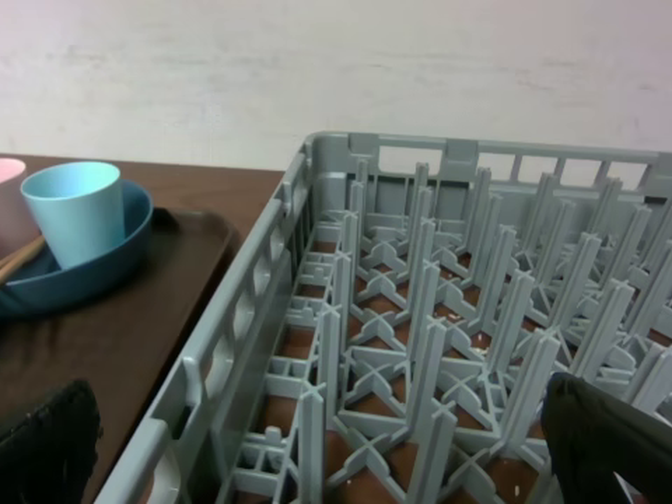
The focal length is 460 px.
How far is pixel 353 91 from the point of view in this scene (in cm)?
55.4

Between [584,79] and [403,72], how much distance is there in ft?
0.660

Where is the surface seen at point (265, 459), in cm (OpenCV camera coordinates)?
(-3.9, 11.3, 24.4)

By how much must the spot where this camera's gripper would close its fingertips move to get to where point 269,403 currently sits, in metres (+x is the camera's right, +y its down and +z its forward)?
(-0.036, 0.062, 0.190)

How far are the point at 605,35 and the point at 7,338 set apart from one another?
2.093 ft

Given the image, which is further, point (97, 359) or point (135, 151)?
point (135, 151)

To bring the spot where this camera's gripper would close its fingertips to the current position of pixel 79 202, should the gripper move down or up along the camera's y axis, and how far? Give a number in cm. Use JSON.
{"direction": "up", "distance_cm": 7.3}

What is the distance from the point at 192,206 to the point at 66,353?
0.785ft

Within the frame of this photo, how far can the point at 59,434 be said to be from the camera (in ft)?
0.260

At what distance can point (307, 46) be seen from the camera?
0.533 metres

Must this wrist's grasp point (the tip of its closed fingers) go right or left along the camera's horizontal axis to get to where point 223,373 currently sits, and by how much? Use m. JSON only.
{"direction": "left", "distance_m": 0.050}

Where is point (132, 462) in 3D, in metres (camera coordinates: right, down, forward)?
(-0.067, 0.070, 0.146)

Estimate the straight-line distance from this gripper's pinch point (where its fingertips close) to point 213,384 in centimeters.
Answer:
13.2

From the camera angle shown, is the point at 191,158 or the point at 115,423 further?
the point at 191,158

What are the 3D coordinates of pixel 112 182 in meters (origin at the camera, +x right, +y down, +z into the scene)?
(-0.180, -0.056, 0.354)

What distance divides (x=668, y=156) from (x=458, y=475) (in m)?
0.384

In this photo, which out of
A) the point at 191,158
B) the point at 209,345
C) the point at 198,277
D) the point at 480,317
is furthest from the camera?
the point at 191,158

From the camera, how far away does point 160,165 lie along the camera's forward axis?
615 millimetres

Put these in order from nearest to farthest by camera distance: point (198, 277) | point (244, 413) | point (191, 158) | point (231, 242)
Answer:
point (244, 413), point (198, 277), point (231, 242), point (191, 158)

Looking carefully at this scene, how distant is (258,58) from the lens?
54.4cm

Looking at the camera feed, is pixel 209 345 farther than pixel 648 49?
No

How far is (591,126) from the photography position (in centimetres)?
54.9

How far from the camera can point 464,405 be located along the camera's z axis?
0.927 feet

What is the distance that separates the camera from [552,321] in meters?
0.351

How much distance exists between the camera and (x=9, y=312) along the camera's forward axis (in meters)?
0.328

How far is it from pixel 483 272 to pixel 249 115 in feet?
1.169

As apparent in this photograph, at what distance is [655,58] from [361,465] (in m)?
0.534
